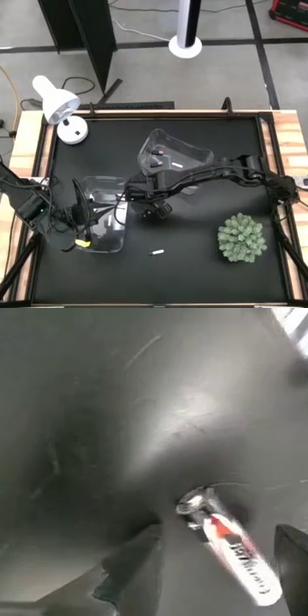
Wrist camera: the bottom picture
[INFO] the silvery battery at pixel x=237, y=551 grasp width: 0.014 metres
